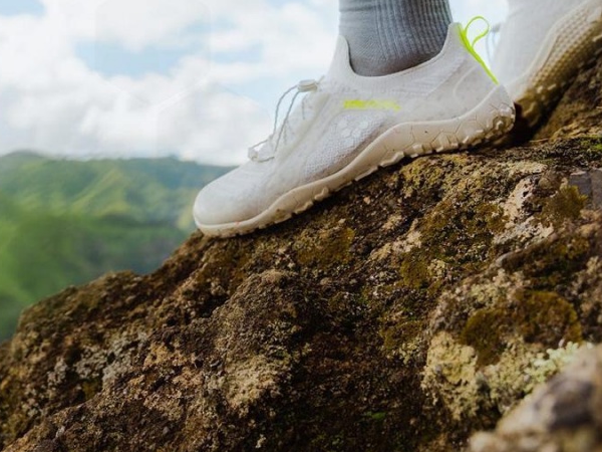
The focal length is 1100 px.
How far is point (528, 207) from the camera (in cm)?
75.2
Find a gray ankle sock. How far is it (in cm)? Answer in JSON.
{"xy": [393, 11], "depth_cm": 92.0}
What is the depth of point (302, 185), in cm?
91.3
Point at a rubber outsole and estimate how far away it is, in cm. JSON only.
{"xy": [386, 156], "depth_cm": 90.0}
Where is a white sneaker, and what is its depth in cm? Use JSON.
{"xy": [356, 133], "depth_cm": 90.7}
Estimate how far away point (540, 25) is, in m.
1.002
